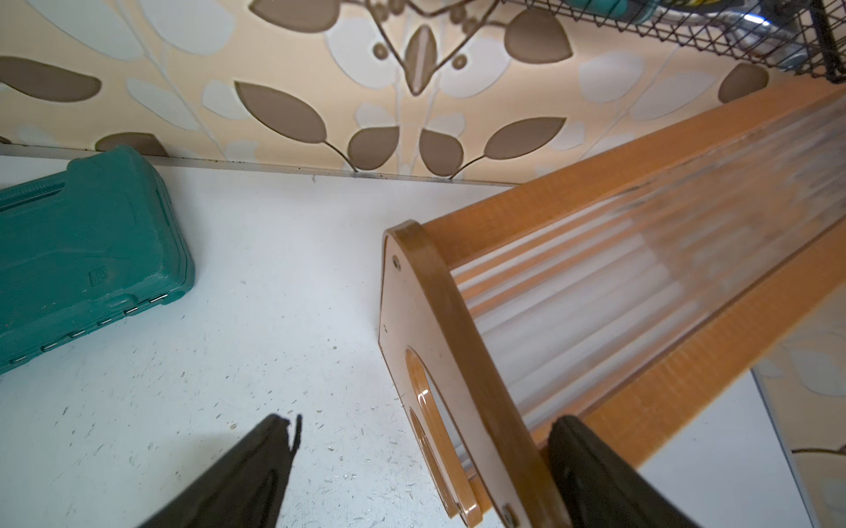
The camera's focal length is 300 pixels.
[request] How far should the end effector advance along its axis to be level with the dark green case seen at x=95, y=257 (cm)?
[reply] approximately 22cm
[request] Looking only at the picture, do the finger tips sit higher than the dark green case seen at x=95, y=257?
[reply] no
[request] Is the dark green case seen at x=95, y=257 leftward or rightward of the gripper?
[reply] left
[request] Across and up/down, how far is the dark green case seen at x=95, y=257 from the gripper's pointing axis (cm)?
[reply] 35cm left; 5cm down
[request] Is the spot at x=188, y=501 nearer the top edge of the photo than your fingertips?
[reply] no
